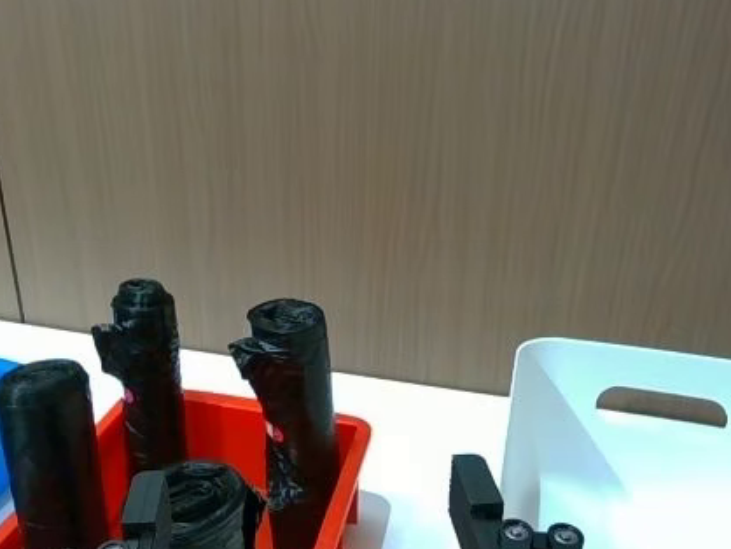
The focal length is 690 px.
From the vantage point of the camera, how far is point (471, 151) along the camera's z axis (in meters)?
0.560

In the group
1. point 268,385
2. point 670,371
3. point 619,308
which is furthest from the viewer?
point 619,308

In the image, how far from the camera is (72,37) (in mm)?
596

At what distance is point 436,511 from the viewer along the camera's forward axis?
1.605ft

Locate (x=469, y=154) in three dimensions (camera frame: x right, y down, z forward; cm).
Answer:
(8.2, -9.6, 56.1)

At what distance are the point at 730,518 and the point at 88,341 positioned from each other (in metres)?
0.579

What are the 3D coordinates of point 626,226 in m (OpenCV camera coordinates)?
(0.201, -0.037, 0.555)

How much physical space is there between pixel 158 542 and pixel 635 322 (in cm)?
51.0

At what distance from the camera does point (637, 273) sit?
22.29 inches

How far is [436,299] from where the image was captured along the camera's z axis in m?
0.613

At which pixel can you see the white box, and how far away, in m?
[691,546], 0.462 m

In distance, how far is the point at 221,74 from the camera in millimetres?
580

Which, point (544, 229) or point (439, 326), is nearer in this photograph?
point (544, 229)

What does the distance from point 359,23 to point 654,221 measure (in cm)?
27.4

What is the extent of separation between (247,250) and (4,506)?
29.3cm

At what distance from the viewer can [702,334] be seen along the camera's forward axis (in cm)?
57.3

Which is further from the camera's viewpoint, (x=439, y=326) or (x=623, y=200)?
(x=439, y=326)

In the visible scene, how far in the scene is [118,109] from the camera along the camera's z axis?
2.008 ft
